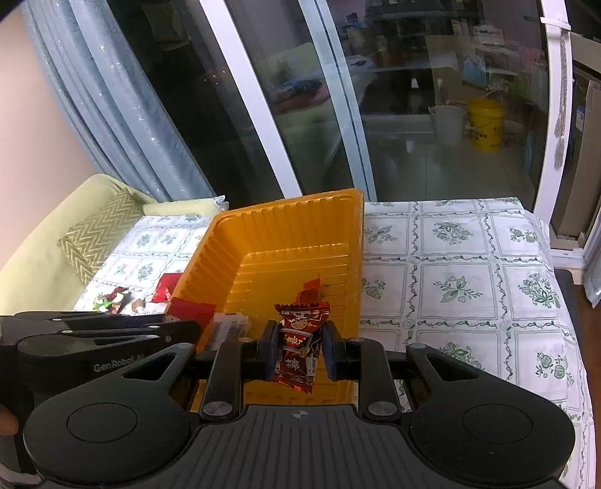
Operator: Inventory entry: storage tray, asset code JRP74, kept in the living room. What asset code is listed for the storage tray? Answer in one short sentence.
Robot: The asset code is JRP74.
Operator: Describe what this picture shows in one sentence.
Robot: A black gripper holds a dark red snack packet over an orange tray on a table with a leaf-patterned cloth, with a pale sofa and glass doors behind.
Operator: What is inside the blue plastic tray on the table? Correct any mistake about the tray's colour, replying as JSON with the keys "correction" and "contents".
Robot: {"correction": "The tray is orange, not blue.", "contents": "some packets"}
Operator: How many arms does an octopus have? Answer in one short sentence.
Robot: An octopus has eight arms.
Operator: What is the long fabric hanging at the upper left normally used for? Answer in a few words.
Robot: Covering a window or door
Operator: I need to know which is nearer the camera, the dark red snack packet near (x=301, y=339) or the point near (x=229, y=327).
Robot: The dark red snack packet is the nearer one.
